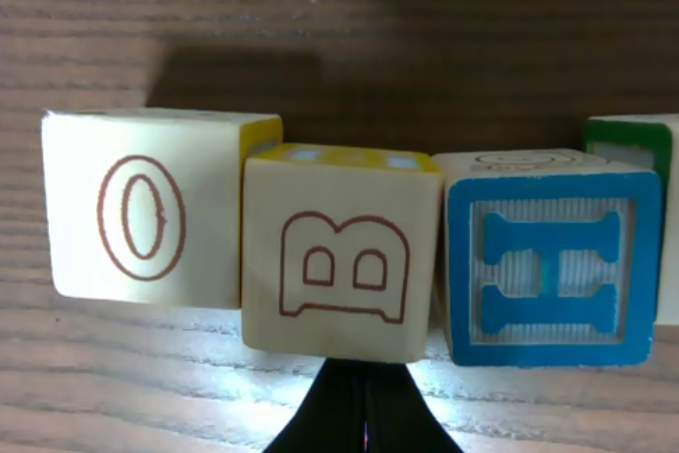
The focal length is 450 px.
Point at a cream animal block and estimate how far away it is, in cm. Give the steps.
Location: (141, 165)
Edge pixels: (46, 200), (238, 211)
Size in pixels = √((238 - 46)² + (211 - 200)²) = 192 px
Actual size ≈ 3.0 cm
Distance = focal length · actual size / size in pixels = 450 · 3.0 / 192 = 7.0 cm
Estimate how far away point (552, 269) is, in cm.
6.4
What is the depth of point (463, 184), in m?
0.06
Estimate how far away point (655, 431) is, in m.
0.10
